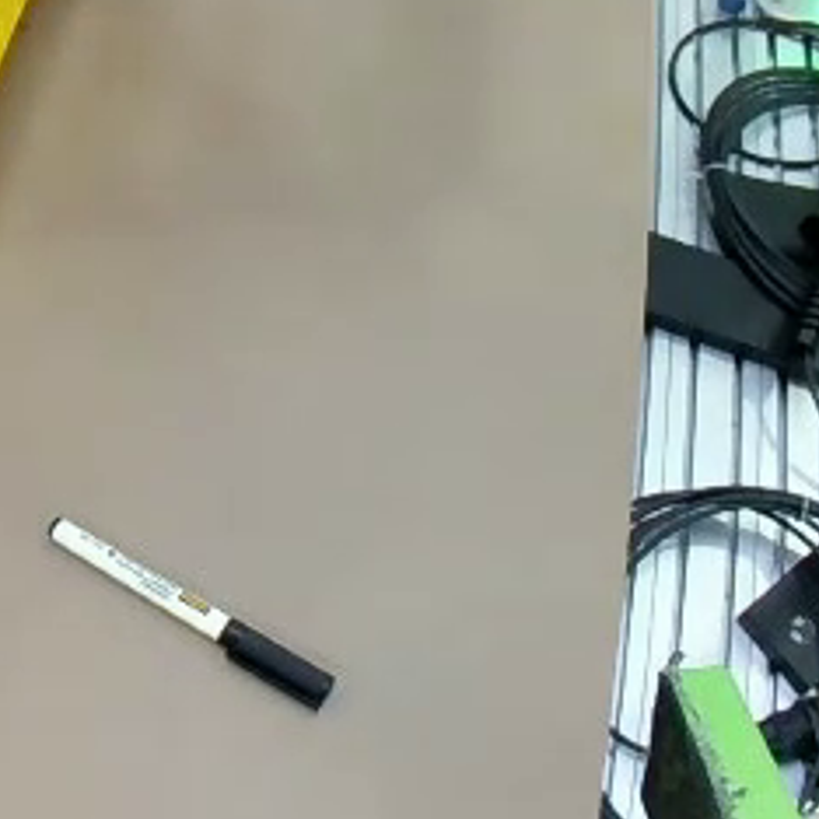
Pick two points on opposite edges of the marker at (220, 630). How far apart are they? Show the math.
Actual span: about 13.8 cm
Edges: (50, 526), (328, 696)
Span in the image = sqrt((328 - 50)^2 + (696 - 526)^2) = 326 px
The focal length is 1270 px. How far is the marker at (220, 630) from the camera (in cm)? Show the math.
Depth = focal length * actual span / span in the image = 1270 * 13.8 / 326 = 53.8 cm
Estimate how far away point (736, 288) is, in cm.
76.4
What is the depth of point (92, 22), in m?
0.691
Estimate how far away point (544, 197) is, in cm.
63.2
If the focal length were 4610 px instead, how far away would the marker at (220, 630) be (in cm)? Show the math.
Depth = focal length * actual span / span in the image = 4610 * 13.8 / 326 = 195.1 cm
